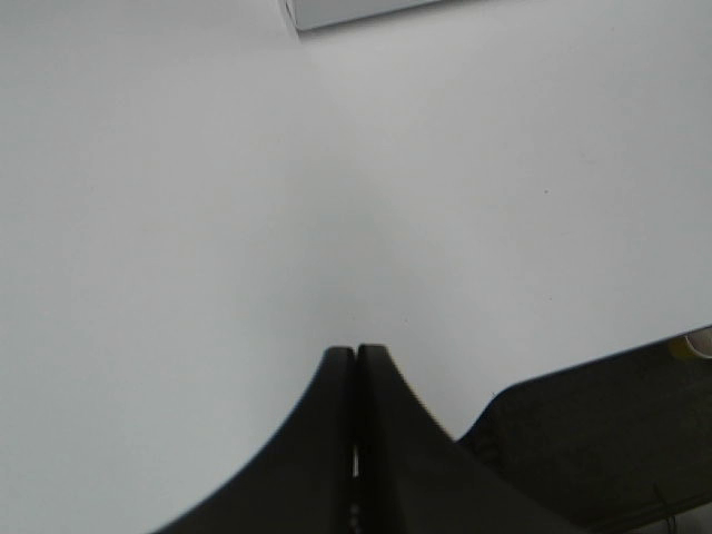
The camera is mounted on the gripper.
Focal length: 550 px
Prompt: Not the pixel distance, the real one: how far is the surface at [219, 385] from the surface at [434, 346] (m)? Roughly is fine.
Response: around 0.14 m

Prompt: Not the pixel distance, the real one: how far is the surface at [525, 433] from the surface at [590, 191] (m)? Roughly is fine.
Response: around 0.74 m

Prompt: Not the pixel distance, the real one: how far is the surface at [496, 377] from the surface at [517, 22] (m)? Roughly is fine.
Response: around 0.31 m

Prompt: What's the range from the camera to the surface at [406, 455] (m)? Roughly is fine.
Response: around 0.08 m

Prompt: Estimate how far from the lens the surface at [525, 433] is. Give it in m. Roughly is fine.
Response: around 1.03 m

Prompt: I want to know how far the surface at [434, 346] is from the camera. Give it in m. Roughly is fine.
Response: around 0.37 m

